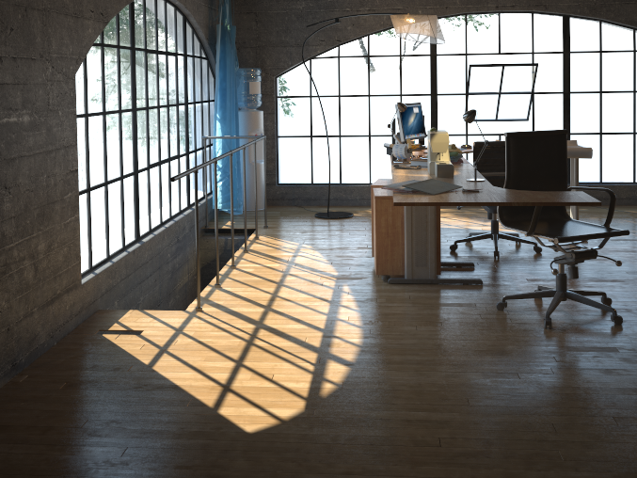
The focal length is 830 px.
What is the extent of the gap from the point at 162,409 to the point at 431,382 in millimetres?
1160

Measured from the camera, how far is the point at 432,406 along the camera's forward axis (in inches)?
137

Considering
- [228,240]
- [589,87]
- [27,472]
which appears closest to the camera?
[27,472]

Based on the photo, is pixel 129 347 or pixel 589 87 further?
pixel 589 87

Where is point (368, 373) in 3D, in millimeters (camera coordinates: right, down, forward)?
(223, 596, 3880)

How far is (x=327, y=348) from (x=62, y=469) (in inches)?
61.9

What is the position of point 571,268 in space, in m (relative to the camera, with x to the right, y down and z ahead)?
(1.38, 0.15, 4.65)

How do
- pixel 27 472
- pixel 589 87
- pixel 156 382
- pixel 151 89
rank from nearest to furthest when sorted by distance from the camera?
1. pixel 27 472
2. pixel 156 382
3. pixel 589 87
4. pixel 151 89

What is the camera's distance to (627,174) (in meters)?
17.0

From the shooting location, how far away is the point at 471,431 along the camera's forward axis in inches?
128

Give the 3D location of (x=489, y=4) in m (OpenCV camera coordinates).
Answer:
(1.77, -2.40, 8.35)

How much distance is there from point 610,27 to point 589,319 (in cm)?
1643

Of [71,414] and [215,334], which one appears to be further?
[215,334]

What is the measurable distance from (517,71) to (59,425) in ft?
57.9

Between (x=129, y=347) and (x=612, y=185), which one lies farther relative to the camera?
(x=612, y=185)

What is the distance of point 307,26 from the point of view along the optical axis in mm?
8240

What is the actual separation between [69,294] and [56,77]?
116cm

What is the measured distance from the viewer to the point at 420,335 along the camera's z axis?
14.5 ft

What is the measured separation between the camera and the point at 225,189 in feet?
25.8

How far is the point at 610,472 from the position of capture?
9.61 ft

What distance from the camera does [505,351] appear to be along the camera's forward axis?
164 inches

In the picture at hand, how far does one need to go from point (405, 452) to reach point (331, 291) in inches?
90.0

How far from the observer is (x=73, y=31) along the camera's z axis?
14.5 feet
